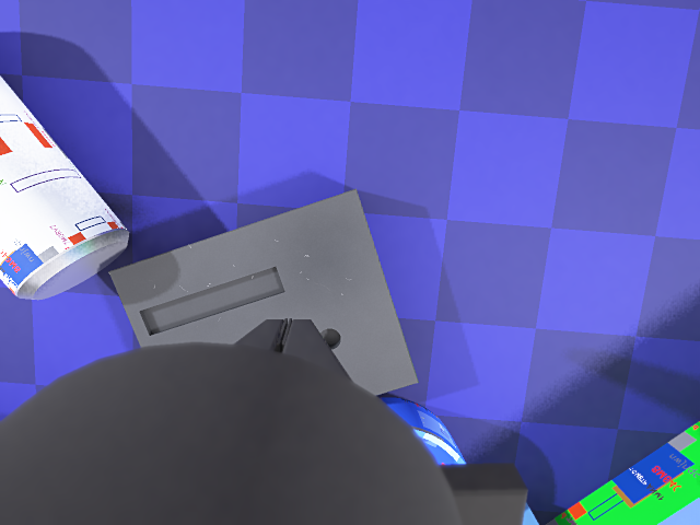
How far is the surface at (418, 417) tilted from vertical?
4°
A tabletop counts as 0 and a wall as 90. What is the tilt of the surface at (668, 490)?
90°
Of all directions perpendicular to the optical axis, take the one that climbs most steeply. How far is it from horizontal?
9°
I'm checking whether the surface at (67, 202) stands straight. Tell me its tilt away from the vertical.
30°
